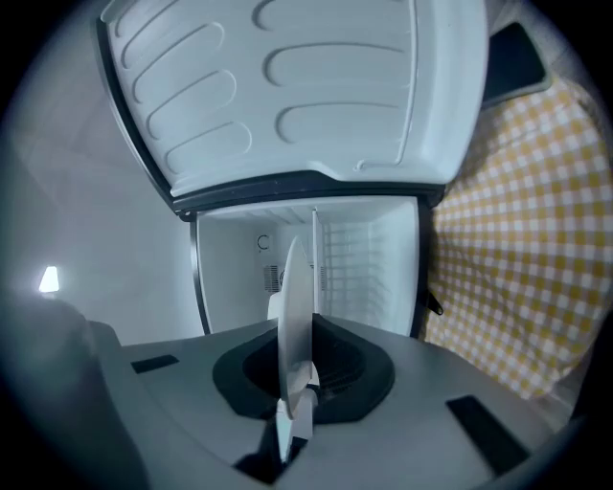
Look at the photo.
far object the spot at (235, 242) vs the spot at (298, 161) = spot at (235, 242)
true distance the spot at (282, 322) to the spot at (374, 281) (centimeters) = 39
the spot at (408, 290) distance from lens (centimeters) = 23
the spot at (411, 256) camera range (centimeters) = 22
